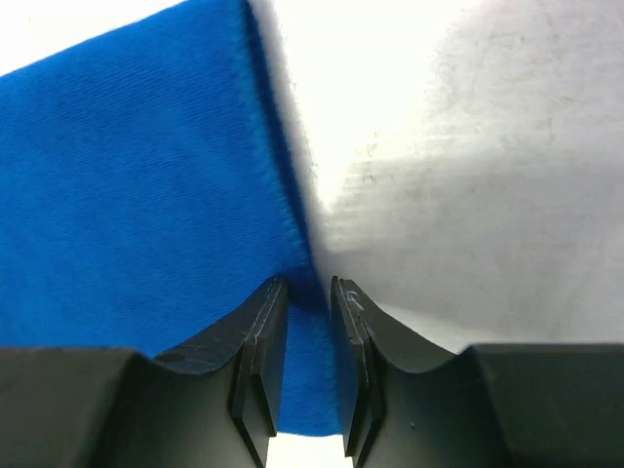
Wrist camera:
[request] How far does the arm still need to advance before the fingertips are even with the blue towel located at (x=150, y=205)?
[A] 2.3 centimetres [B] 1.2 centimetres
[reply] A
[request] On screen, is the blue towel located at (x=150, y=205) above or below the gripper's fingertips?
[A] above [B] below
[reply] A
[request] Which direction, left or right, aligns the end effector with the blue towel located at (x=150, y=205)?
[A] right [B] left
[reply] B
